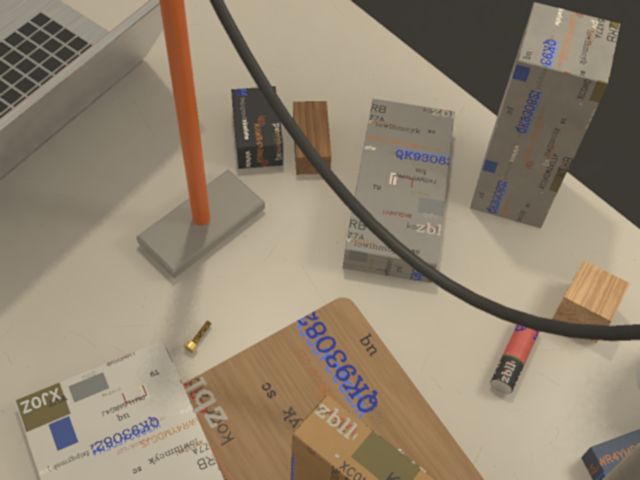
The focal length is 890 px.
Input: What's nearer the camera in this picture, the block at <591, 297> or pixel <427, 478>?
Output: pixel <427, 478>
Input: What's nearer the camera in this picture, pixel <471, 32> or the box at <544, 112>?
Output: the box at <544, 112>
Input: What's nearer the camera in this picture, pixel <93, 40> or pixel <185, 161>?
Output: pixel <185, 161>
Input: What's nearer the camera in this picture, pixel <532, 13> or pixel <457, 69>?
Output: pixel <532, 13>
